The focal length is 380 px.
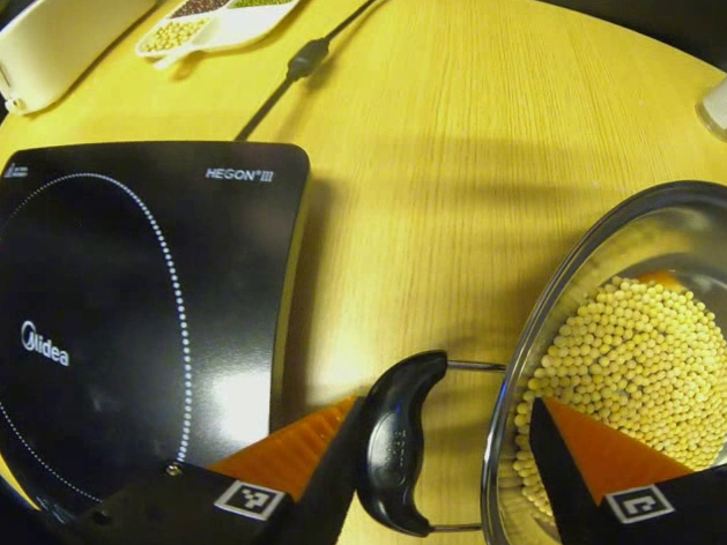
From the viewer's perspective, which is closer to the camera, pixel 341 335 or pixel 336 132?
pixel 341 335

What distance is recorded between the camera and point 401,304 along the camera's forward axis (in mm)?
183

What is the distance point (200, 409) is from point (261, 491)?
67 mm

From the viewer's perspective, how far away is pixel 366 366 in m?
0.176

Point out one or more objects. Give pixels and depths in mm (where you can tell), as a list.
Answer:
- pot [673, 373]: 148 mm
- white curved container [66, 27]
- induction cooktop [130, 315]
- wooden table [453, 131]: 210 mm
- black power cord [309, 56]

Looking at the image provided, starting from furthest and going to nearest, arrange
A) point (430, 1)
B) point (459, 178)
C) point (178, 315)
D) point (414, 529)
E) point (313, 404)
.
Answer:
point (430, 1)
point (459, 178)
point (313, 404)
point (178, 315)
point (414, 529)

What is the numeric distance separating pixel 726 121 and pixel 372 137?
12.49 inches

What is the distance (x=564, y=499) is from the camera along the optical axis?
0.252ft

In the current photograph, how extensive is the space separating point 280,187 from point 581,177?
18.1cm

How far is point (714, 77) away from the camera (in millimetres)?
222

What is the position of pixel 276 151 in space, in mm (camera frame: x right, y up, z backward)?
(-42, 61, -158)

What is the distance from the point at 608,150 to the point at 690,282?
11.9 centimetres

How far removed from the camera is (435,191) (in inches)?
7.83

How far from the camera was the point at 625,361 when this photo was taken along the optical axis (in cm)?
15.4

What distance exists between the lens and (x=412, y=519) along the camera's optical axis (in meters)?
0.103

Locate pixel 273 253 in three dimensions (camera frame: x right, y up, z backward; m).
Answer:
(-0.037, 0.008, -0.146)

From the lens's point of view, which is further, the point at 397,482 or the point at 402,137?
the point at 402,137

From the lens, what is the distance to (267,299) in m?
0.142
